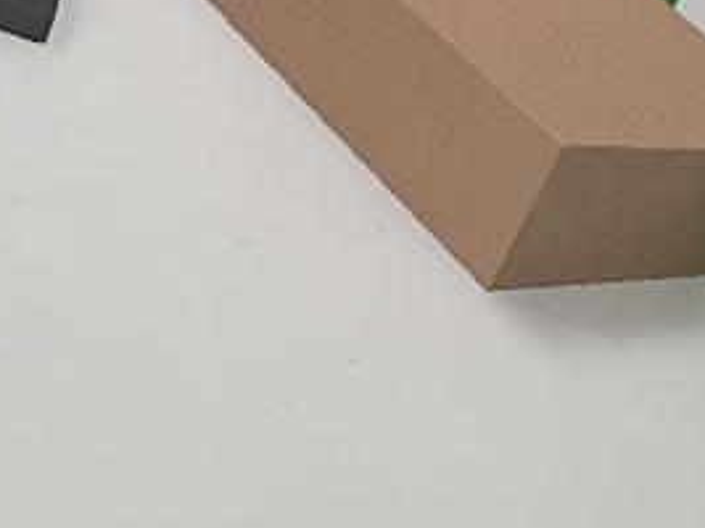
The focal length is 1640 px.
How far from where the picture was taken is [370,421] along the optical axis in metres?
0.488

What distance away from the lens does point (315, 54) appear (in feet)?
2.119

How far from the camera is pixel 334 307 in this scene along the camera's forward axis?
1.746ft

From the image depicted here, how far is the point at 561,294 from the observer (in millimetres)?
603

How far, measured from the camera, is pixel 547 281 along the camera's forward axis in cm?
59.9

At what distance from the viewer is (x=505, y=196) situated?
572mm

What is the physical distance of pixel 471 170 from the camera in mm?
584
